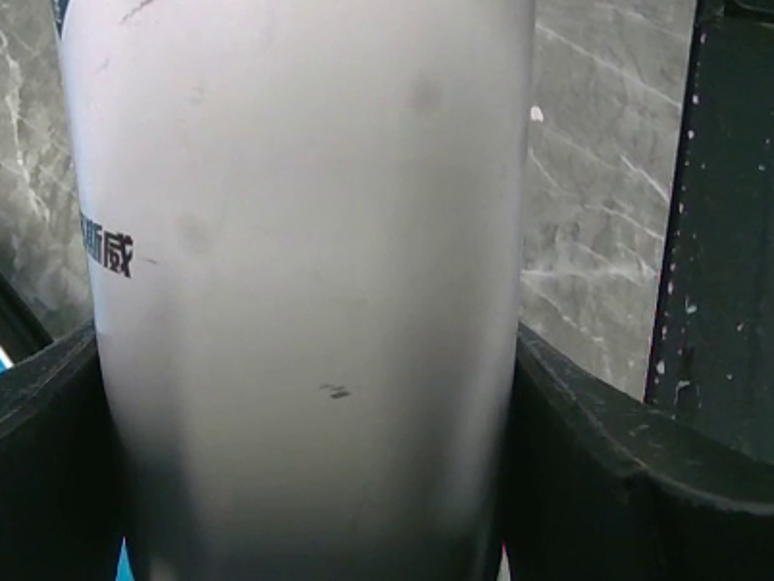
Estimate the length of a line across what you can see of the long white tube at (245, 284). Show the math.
Real span ≈ 5.7 cm
Edges: (91, 284), (518, 284)
Span in the image = 518 - 91 = 427 px
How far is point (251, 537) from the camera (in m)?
0.094
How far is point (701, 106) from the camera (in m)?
0.382
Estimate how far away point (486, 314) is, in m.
0.096
